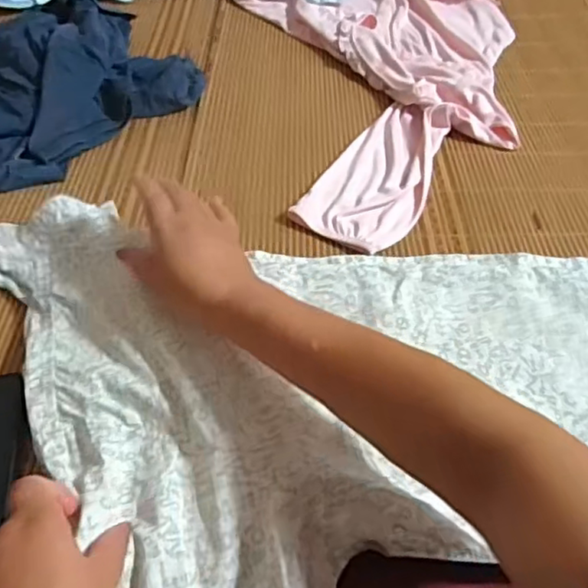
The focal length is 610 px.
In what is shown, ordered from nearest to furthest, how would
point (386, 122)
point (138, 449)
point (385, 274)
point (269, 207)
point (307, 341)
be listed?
point (307, 341), point (138, 449), point (385, 274), point (269, 207), point (386, 122)

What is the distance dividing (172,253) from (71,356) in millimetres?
120

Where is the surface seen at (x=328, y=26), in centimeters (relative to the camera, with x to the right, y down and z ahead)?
(5.2, -40.4, 87.2)

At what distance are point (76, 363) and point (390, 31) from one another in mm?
692

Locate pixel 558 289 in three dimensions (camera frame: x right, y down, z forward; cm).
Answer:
(24.8, -0.5, 56.3)

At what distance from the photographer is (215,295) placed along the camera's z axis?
465 millimetres

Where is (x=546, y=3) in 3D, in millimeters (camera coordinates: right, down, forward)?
(437, -501, 972)

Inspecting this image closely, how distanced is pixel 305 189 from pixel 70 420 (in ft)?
1.11

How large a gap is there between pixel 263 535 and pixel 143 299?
20.8cm

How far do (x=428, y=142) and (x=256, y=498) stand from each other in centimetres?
45.7

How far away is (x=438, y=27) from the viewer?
880 mm

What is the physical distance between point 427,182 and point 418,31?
1.163 feet

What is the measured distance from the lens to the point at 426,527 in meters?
0.43

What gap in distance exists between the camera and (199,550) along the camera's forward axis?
1.410ft

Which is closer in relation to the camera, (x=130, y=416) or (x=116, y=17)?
(x=130, y=416)

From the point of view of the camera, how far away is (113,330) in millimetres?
515

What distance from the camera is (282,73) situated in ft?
2.74

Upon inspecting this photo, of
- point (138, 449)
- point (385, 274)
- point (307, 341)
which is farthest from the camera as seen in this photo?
point (385, 274)

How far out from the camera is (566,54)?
2.995ft

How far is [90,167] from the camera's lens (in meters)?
0.69

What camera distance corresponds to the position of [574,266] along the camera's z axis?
59.9cm

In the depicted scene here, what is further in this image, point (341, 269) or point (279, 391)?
point (341, 269)

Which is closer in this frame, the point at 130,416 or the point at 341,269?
the point at 130,416
